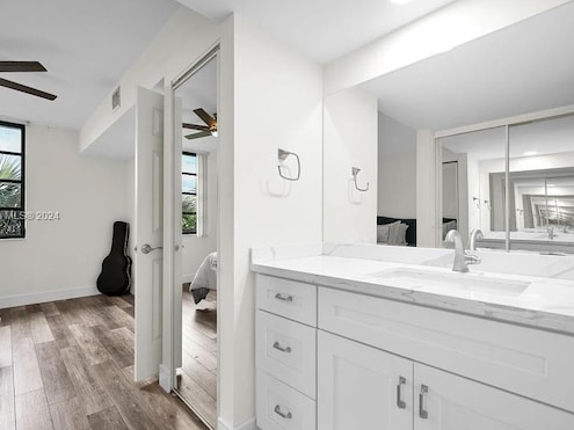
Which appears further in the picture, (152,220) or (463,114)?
(152,220)

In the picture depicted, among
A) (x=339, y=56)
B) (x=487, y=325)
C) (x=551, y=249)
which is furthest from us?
(x=339, y=56)

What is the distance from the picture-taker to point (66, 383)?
2080mm

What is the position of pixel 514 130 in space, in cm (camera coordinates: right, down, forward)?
(99, -37, 137)

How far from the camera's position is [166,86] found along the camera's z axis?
2074 millimetres

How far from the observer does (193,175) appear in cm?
208

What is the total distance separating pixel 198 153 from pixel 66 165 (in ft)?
11.7

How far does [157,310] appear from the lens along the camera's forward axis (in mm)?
2098

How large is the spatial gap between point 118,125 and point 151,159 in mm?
1423

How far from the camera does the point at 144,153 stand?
2039mm

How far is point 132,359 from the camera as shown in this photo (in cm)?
244

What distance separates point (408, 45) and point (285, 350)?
158 centimetres

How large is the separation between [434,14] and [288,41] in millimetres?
726

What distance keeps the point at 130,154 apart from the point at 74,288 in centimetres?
212

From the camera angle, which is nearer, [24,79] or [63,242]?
[24,79]

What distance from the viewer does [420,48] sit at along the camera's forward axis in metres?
1.50

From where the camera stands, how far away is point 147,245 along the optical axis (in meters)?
2.04

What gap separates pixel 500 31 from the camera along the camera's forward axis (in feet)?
4.17

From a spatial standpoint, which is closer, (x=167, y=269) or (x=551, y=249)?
(x=551, y=249)

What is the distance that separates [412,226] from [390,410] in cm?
95

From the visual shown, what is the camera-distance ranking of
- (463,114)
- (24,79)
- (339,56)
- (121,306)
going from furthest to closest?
(121,306)
(24,79)
(339,56)
(463,114)

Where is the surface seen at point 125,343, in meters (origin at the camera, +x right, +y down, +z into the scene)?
(-1.48, 1.18, 2.77)

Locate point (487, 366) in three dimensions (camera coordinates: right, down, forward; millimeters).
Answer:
(540, 411, 841)
